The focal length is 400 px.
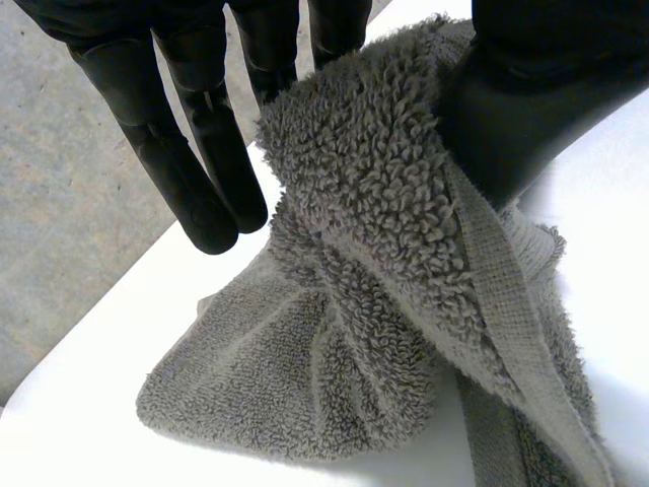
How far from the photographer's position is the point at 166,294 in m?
0.51

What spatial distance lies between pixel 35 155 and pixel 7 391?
35.7cm

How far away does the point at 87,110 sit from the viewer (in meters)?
0.58

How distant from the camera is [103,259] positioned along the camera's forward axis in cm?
63.5

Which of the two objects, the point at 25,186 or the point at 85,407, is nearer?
the point at 85,407

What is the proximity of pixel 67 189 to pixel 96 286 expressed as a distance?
0.16 metres

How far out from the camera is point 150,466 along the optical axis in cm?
33.0

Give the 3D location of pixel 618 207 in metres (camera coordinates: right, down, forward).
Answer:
(0.221, -0.030, 0.298)

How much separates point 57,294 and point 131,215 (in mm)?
163

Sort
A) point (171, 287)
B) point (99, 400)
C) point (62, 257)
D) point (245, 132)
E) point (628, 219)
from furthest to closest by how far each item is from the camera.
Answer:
1. point (245, 132)
2. point (62, 257)
3. point (171, 287)
4. point (99, 400)
5. point (628, 219)

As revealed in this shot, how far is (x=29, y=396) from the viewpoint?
548 millimetres

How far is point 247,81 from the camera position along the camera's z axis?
69.4 cm

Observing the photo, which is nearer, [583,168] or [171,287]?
[583,168]

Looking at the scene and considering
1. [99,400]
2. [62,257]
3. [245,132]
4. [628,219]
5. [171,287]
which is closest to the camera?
[628,219]

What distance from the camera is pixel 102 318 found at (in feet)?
1.92

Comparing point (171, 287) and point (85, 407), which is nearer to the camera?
point (85, 407)

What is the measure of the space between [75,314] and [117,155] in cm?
26.0

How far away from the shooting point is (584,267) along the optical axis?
28.2cm

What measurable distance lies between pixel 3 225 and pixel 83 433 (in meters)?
0.34

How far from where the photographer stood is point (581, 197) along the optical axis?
1.044 ft

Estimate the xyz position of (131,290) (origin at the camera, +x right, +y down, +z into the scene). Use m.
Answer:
(-0.290, 0.065, 0.591)

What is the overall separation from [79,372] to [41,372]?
13.3 centimetres

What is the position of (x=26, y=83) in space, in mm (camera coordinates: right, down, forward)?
(-411, -225, 543)
